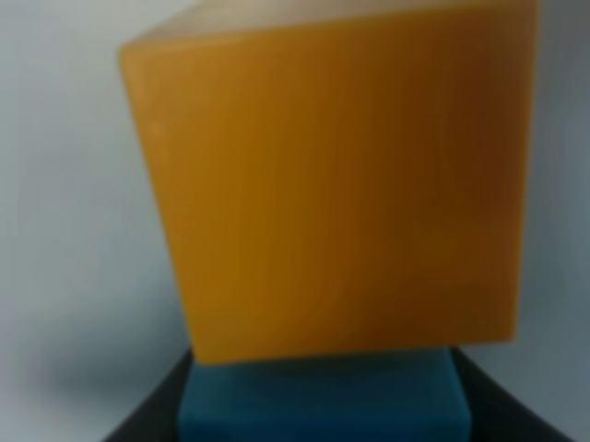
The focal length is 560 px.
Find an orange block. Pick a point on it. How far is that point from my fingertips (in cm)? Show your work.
Where the fingertips would meet: pixel (308, 361), depth ≈ 12.0 cm
Orange block: pixel (332, 183), depth ≈ 7.3 cm
Forward = object depth − fingertip depth = 7.3 − 12.0 = -4.7 cm
Right of the fingertips ≈ 0.2 cm
Down from the fingertips ≈ -3.5 cm
Distance = √(forward² + right² + down²) = √((-4.7)² + 0.2² + (-3.5)²) = 5.9 cm
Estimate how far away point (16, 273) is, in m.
0.133
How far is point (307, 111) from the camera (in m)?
0.069
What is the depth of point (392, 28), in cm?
6.3
